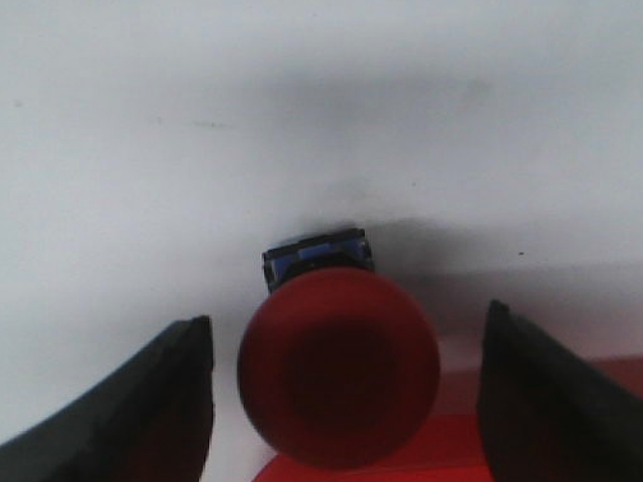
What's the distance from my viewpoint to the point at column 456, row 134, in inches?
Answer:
8 in
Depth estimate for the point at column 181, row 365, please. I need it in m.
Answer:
0.10 m
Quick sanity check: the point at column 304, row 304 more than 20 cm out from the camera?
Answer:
nope
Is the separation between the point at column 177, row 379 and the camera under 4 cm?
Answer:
nope
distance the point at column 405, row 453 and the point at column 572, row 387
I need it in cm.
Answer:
9 cm
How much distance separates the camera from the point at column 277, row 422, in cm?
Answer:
12 cm
